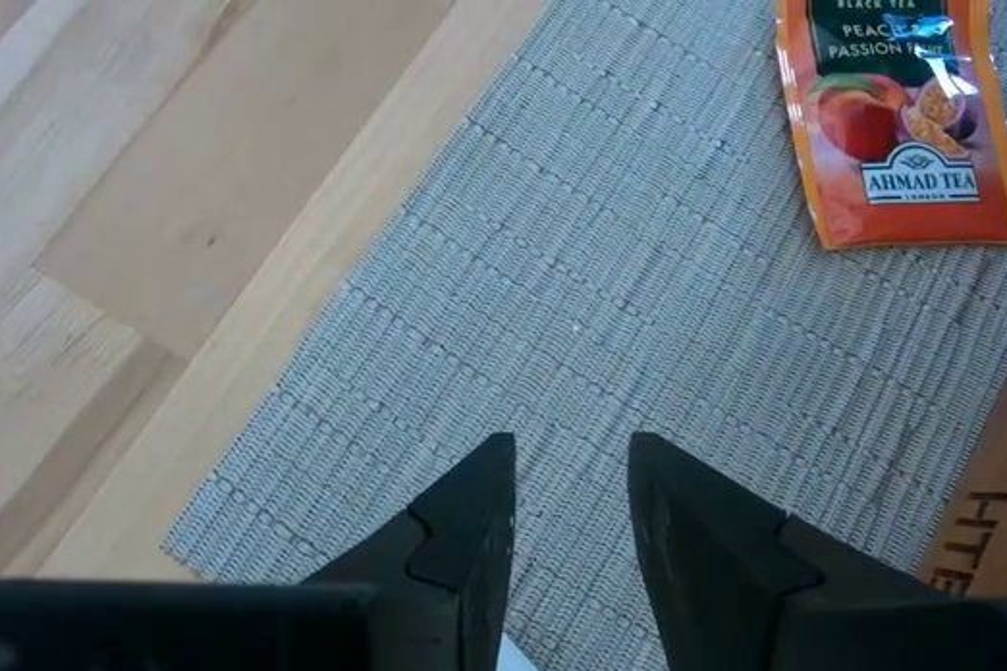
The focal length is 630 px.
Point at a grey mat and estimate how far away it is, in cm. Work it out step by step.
Pixel: (649, 290)
Edge pixels: (427, 180), (977, 439)
Apparent span = sqrt((977 - 427)**2 + (439 - 180)**2) = 608 px
Physical span ~ 16.2 cm
Depth = focal length * physical span / apparent span = 630 * 16.2 / 608 = 16.8 cm
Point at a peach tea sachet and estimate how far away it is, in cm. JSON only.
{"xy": [896, 126], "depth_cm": 17.8}
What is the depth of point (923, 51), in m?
0.184
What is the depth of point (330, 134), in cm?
16.6
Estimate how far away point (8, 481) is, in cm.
14.3
